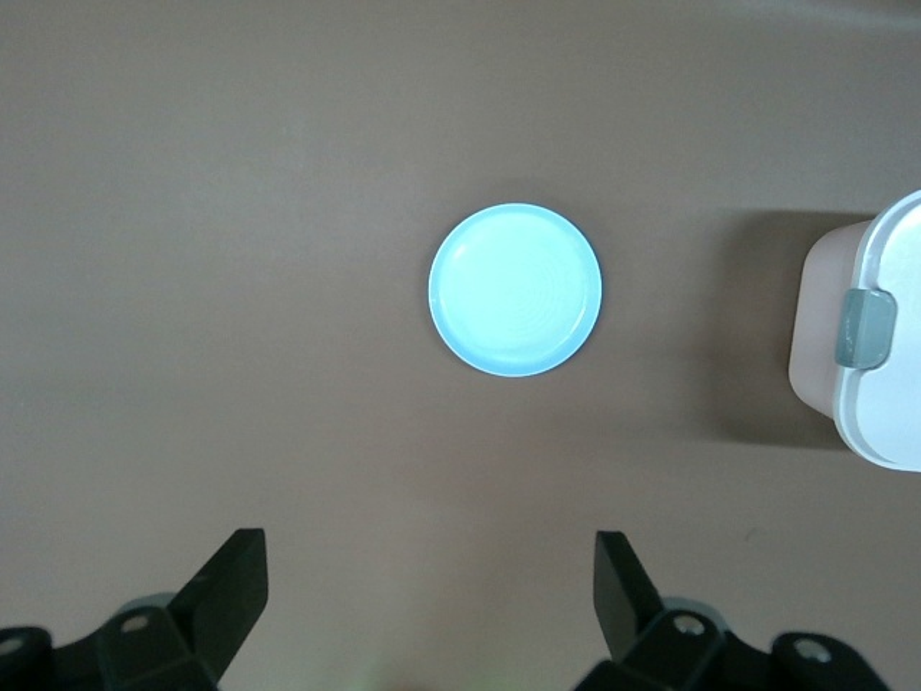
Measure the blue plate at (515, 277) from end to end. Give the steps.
Actual size ≈ 18.6 cm
Edges: (515, 203), (515, 376)
Size in pixels = 376 − 203 = 173 px
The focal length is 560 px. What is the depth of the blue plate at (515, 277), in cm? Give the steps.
Distance from the camera = focal length × actual size ÷ size in pixels = 560 × 18.6 ÷ 173 = 60.2 cm
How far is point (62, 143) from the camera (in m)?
0.62
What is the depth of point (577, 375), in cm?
62.9
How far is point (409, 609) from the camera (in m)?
0.68
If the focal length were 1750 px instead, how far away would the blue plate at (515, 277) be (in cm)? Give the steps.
Distance from the camera = focal length × actual size ÷ size in pixels = 1750 × 18.6 ÷ 173 = 188.2 cm
